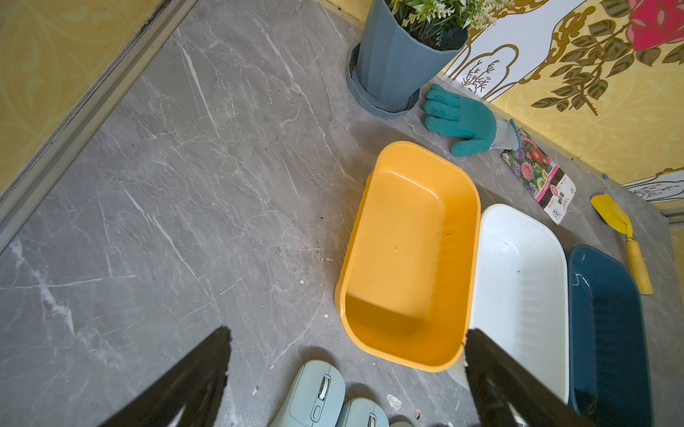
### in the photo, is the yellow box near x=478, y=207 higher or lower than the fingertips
higher

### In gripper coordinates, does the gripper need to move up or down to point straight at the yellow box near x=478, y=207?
down

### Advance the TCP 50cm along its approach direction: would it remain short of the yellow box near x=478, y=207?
no

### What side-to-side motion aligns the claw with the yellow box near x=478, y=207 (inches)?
right 7.2in

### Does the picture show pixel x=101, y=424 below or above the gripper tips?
below

